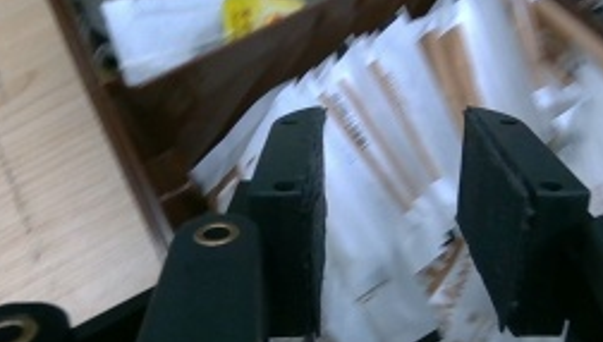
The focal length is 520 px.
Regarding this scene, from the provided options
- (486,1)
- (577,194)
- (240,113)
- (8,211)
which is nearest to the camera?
(577,194)

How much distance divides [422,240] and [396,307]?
18 mm

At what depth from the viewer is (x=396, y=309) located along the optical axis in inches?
4.96

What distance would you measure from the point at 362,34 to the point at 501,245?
9.6 cm

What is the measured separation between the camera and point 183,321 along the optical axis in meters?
0.062

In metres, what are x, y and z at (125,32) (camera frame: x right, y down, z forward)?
(-0.052, -0.041, 0.160)

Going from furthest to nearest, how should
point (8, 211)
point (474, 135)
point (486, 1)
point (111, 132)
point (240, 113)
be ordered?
1. point (8, 211)
2. point (240, 113)
3. point (486, 1)
4. point (111, 132)
5. point (474, 135)

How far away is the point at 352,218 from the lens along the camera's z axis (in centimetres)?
13.6

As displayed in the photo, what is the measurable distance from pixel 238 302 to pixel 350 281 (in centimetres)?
7.1

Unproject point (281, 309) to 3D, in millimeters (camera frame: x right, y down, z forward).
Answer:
(-3, 23, 86)

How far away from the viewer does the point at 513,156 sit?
0.278 ft

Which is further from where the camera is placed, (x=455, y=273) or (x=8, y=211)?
(x=8, y=211)

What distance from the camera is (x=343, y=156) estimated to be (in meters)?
0.143

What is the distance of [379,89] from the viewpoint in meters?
0.149

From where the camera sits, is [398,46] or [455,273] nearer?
[455,273]

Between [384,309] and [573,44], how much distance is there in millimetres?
87

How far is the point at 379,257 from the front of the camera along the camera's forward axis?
131mm

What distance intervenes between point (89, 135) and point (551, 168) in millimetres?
169

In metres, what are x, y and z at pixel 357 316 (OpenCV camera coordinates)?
(0.014, 0.036, 0.129)

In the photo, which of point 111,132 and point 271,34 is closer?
point 111,132

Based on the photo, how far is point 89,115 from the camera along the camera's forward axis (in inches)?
8.07

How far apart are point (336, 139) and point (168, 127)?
51 mm

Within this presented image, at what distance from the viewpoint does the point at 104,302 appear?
0.561ft
